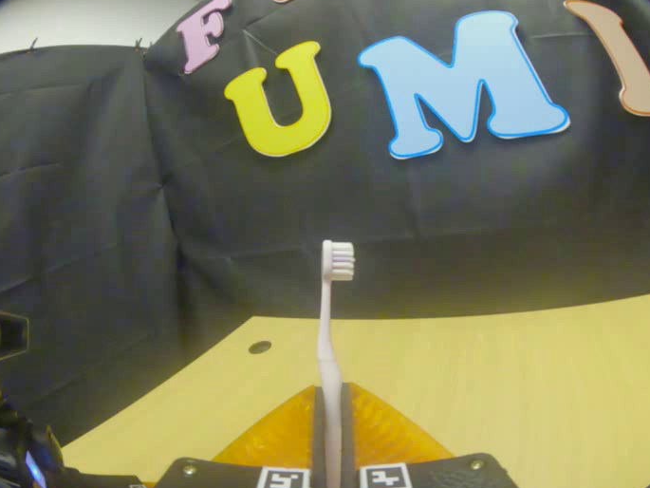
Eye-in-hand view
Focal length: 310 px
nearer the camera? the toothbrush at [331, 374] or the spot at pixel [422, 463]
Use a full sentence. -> Comparing the toothbrush at [331, 374] with the spot at pixel [422, 463], the nearer to the camera is the spot at pixel [422, 463].
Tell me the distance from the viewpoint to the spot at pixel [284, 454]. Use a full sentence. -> The distance from the camera to the spot at pixel [284, 454] comes out to 7.3 cm.
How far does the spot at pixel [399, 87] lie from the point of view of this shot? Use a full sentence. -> Along the camera's viewing axis, the spot at pixel [399, 87] is 52.8 cm out.
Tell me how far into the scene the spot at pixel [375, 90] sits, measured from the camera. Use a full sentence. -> The scene depth at the spot at pixel [375, 90] is 56.0 cm.
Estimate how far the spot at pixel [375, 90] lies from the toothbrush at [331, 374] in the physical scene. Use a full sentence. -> The segment joining the toothbrush at [331, 374] and the spot at pixel [375, 90] has a length of 61.8 cm.
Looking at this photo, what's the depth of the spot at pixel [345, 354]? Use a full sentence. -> Along the camera's viewing axis, the spot at pixel [345, 354] is 52.1 cm out.
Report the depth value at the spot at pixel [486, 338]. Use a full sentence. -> In this image, the depth of the spot at pixel [486, 338] is roughly 44.9 cm.
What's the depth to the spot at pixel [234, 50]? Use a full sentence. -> The spot at pixel [234, 50] lies at roughly 70.6 cm from the camera.
